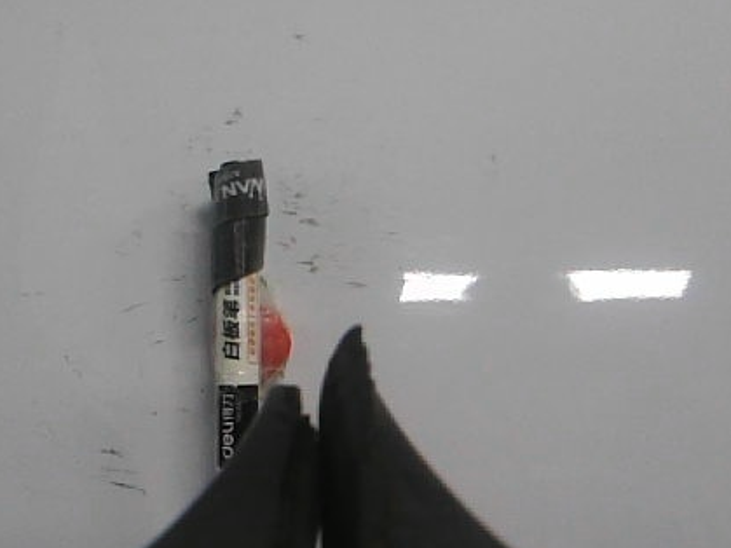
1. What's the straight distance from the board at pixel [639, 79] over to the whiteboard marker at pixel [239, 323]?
18 cm.
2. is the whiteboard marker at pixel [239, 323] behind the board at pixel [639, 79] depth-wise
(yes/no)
No.
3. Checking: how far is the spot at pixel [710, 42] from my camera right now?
34 cm.
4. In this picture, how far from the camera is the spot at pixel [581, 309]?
33 cm.
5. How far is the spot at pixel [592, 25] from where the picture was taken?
34 cm.
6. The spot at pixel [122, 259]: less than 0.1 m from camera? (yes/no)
No.
